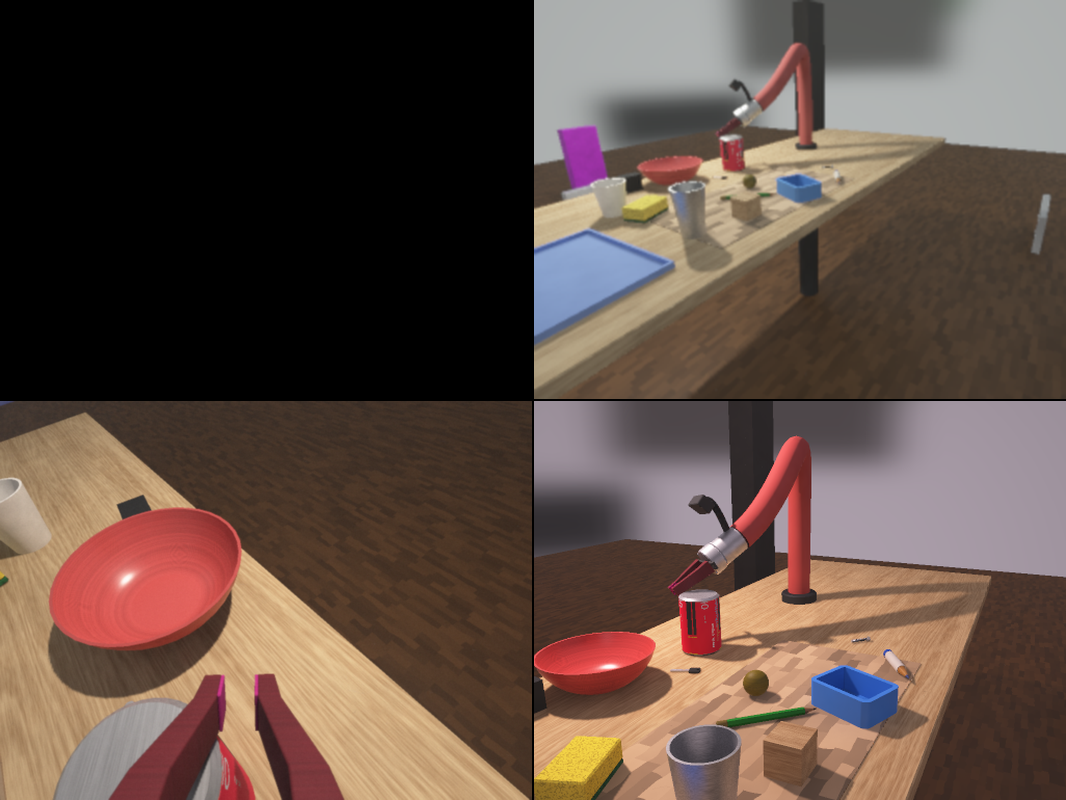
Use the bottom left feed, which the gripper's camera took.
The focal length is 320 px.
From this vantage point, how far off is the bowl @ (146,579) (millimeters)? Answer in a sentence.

The bowl @ (146,579) sits 368 mm from the camera.

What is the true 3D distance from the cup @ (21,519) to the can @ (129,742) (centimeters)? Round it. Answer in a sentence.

Between the cup @ (21,519) and the can @ (129,742), the distance is 39 cm.

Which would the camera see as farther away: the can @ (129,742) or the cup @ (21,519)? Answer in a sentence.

Seen from the camera, of the can @ (129,742) and the cup @ (21,519) the further one is the cup.

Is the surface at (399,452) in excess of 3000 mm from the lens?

No.

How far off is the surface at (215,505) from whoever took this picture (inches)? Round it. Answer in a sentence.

The surface at (215,505) appears at a camera distance of 67 in.

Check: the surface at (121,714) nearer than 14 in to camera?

Yes.

